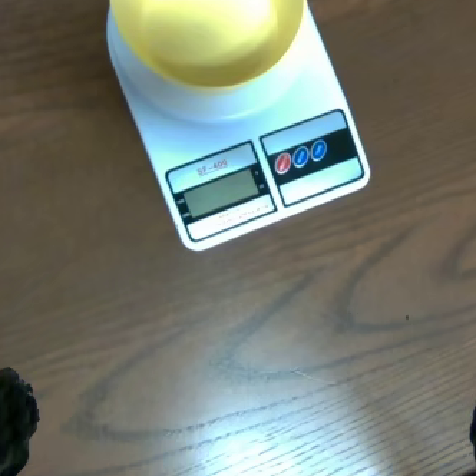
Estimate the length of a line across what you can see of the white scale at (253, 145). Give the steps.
Actual size ≈ 14.9 cm
Opposite edges: (142, 137), (329, 65)
Apparent size = √((329 - 142)² + (137 - 65)²) = 200 px
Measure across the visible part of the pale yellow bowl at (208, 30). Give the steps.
Actual size ≈ 10.8 cm
Opposite edges: (121, 34), (296, 34)
Apparent size = 296 - 121 = 175 px
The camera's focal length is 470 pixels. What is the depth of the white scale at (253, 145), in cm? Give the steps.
Distance = focal length × actual size / apparent size = 470 × 14.9 / 200 = 35.0 cm
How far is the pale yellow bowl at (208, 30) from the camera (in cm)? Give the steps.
Distance = focal length × actual size / apparent size = 470 × 10.8 / 175 = 29.0 cm
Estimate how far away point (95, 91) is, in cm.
35.2
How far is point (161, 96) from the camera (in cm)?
30.1
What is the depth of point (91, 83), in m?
0.352
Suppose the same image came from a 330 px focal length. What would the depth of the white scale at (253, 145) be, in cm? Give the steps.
Distance = focal length × actual size / apparent size = 330 × 14.9 / 200 = 24.6 cm
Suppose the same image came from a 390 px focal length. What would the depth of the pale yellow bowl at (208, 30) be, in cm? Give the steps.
Distance = focal length × actual size / apparent size = 390 × 10.8 / 175 = 24.1 cm
